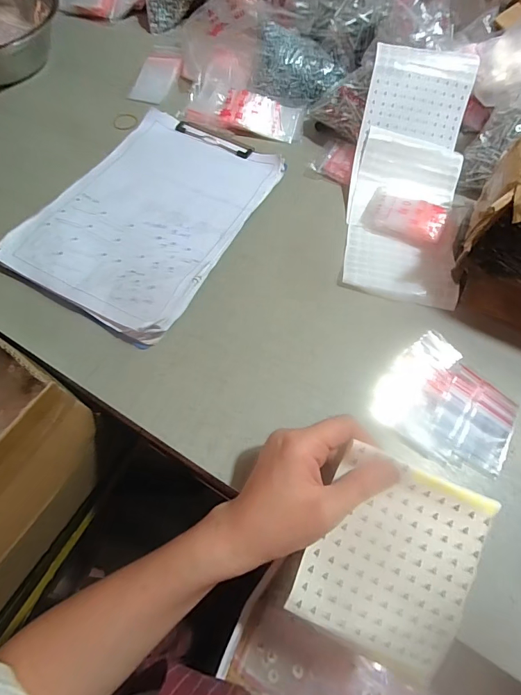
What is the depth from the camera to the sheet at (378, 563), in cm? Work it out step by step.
Edges: (427, 473), (355, 649)
Real size across the view ≈ 14.3 cm
Apparent size = sqrt((427 - 355)^2 + (649 - 473)^2) = 190 px
Focal length ≈ 390 px
Distance = focal length * real size / apparent size = 390 * 14.3 / 190 = 29.4 cm
